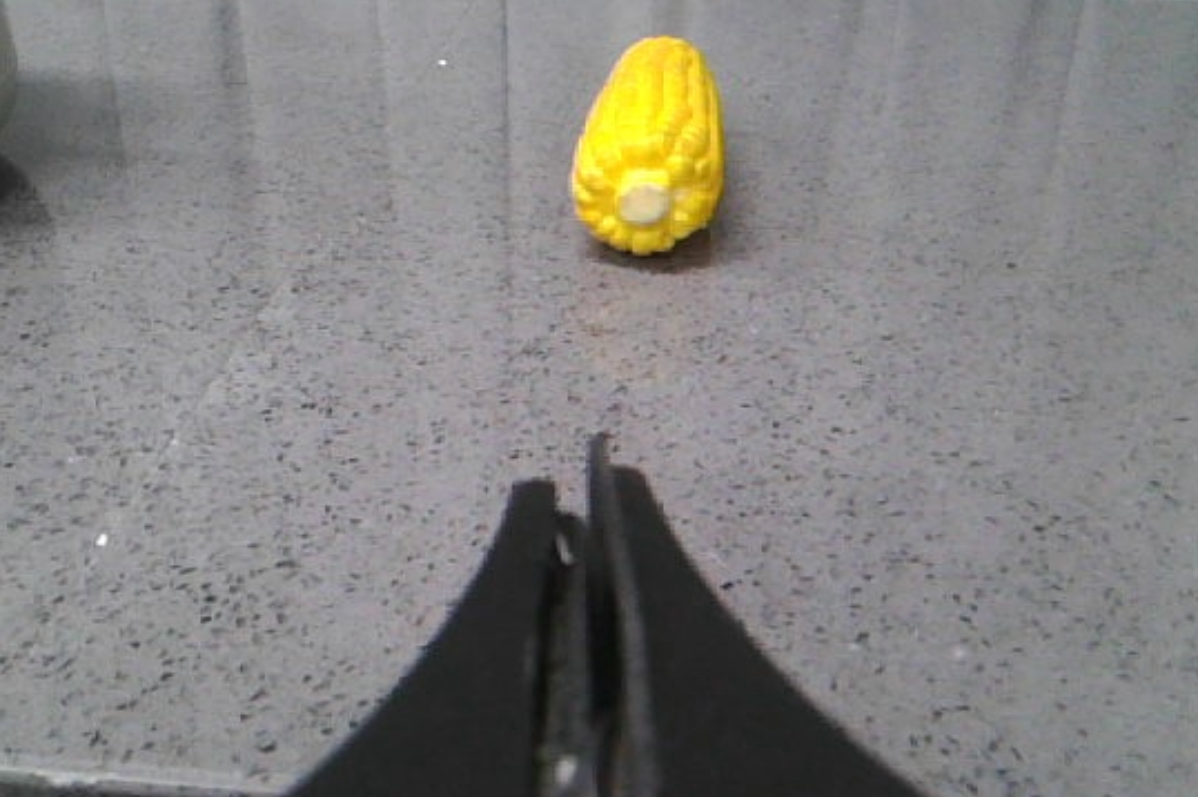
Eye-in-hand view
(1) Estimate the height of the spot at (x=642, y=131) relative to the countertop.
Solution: 4.4 cm.
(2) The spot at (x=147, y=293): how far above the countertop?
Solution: 0.0 cm.
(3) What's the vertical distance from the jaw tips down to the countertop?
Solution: 8.2 cm.
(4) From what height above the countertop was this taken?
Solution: 16.2 cm.
